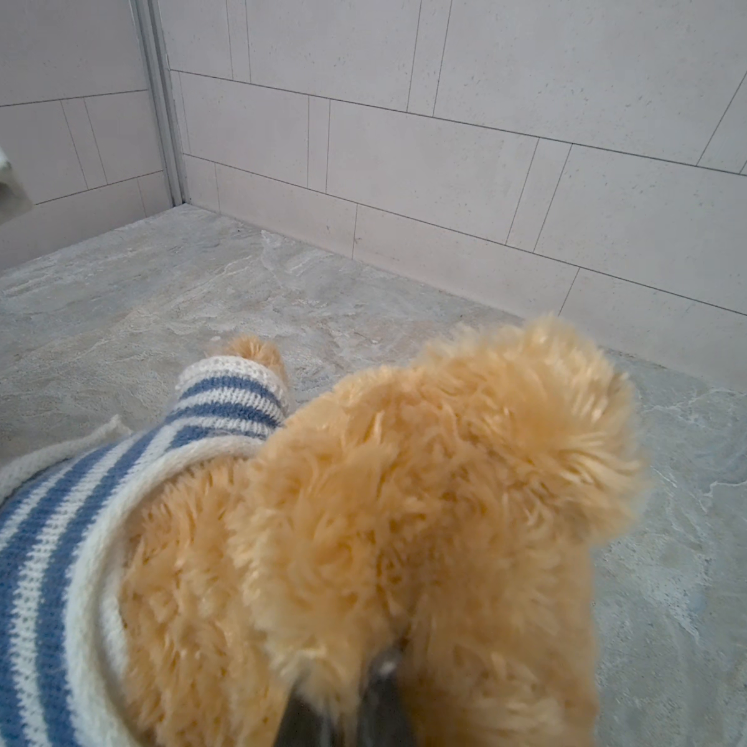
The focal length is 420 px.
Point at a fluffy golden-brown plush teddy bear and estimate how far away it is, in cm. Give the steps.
Pixel: (412, 520)
Edges: (135, 534), (619, 531)
Size in pixels = √((619 - 135)² + (534 - 531)²) = 484 px
Physical size ≈ 11.0 cm
Depth = focal length · physical size / size in pixels = 420 · 11.0 / 484 = 9.5 cm
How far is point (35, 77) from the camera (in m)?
0.608
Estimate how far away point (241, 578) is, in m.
0.091
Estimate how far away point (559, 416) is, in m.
0.092
